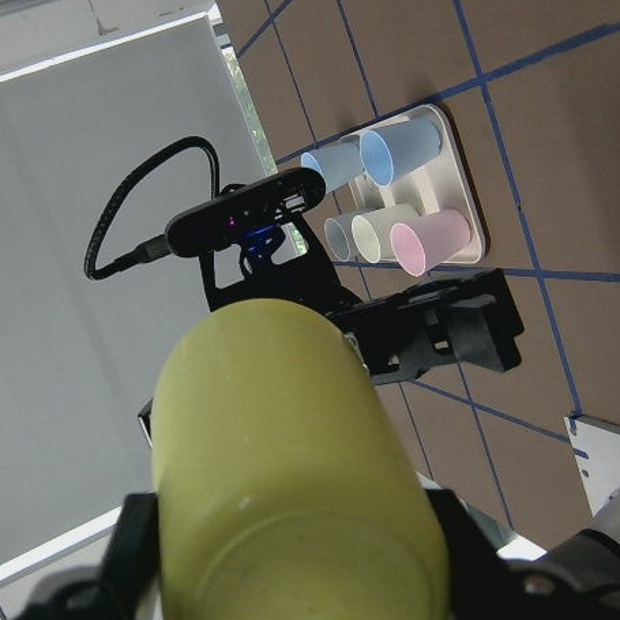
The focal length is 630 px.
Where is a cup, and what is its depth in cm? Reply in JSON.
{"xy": [428, 239], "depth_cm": 81.7}
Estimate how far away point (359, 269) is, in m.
1.217
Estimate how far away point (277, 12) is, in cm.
108.9
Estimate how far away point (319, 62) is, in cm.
103.3
